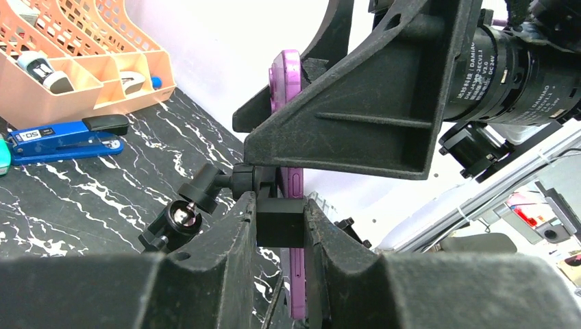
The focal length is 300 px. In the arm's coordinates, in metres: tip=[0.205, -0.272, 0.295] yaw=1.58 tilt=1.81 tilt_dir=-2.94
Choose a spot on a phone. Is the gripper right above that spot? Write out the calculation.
Phone: pixel (285, 87)
Going straight down, the gripper lands at: (280, 202)
Error right in the picture ≈ -0.032 m
Error up in the picture ≈ 0.013 m
Picture right, in the arm's axes = (cos(yaw), sin(yaw)) = (cos(1.58), sin(1.58)) = (-0.009, 1.000)
Picture up, in the arm's axes = (-sin(yaw), cos(yaw)) = (-1.000, -0.009)
Move = error right × picture right + error up × picture up = -0.032 × (-0.009, 1.000) + 0.013 × (-1.000, -0.009) = (-0.013, -0.032) m
Target = tip + move = (0.205, -0.272) + (-0.013, -0.032) = (0.192, -0.304) m
Distance to move = √((-0.013)² + (-0.032)²) = 0.035 m
Lined up (within 0.02 m)? 0.035 ≥ 0.02, so no
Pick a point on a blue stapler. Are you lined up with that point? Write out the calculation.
Blue stapler: pixel (85, 138)
Going straight down, the gripper lands at: (280, 202)
Error right in the picture ≈ -0.159 m
Error up in the picture ≈ 0.259 m
Picture right, in the arm's axes = (cos(yaw), sin(yaw)) = (cos(1.58), sin(1.58)) = (-0.009, 1.000)
Picture up, in the arm's axes = (-sin(yaw), cos(yaw)) = (-1.000, -0.009)
Move = error right × picture right + error up × picture up = -0.159 × (-0.009, 1.000) + 0.259 × (-1.000, -0.009) = (-0.258, -0.161) m
Target = tip + move = (0.205, -0.272) + (-0.258, -0.161) = (-0.053, -0.433) m
Distance to move = √((-0.258)² + (-0.161)²) = 0.304 m
Lined up (within 0.02 m)? 0.304 ≥ 0.02, so no
